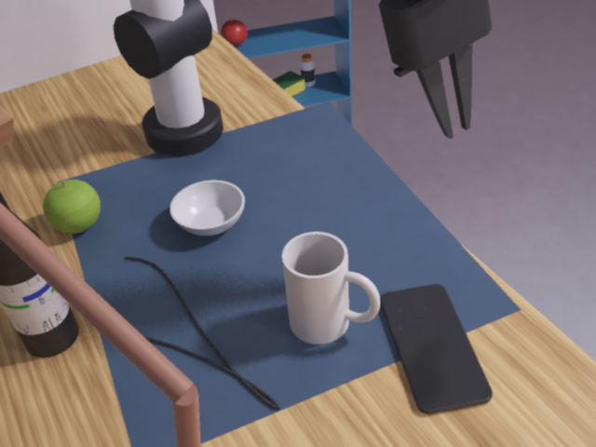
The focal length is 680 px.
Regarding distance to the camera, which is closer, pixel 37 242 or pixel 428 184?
pixel 37 242

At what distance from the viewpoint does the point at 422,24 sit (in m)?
0.582

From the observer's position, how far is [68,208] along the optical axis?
0.840 metres

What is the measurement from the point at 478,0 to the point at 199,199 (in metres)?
0.449

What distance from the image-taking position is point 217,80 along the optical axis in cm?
115.3

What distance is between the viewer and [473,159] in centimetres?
229.1

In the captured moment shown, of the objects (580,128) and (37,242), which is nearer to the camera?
(37,242)

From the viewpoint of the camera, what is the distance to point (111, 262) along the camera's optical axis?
33.06 inches

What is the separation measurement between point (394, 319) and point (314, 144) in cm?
35.2

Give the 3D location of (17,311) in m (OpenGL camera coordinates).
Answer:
(-0.284, -0.089, -0.685)

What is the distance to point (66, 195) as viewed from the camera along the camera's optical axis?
2.766ft

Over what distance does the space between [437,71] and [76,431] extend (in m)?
0.492

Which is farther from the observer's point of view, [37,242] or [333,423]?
[333,423]

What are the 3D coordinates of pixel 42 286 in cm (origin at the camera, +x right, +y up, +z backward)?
(-25.6, -6.3, -67.9)

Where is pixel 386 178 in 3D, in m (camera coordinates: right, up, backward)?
(0.122, 0.062, -0.928)

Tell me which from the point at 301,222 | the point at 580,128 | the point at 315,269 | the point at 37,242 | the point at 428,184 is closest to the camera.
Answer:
the point at 37,242

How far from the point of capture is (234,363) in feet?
2.342

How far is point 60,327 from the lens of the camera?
0.721 m

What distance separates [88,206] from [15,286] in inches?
8.27

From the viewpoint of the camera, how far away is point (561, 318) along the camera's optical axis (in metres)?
1.769

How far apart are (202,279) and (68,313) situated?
0.157 meters

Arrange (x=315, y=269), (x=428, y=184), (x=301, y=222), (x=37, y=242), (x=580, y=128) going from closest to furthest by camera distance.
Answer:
(x=37, y=242) < (x=315, y=269) < (x=301, y=222) < (x=428, y=184) < (x=580, y=128)
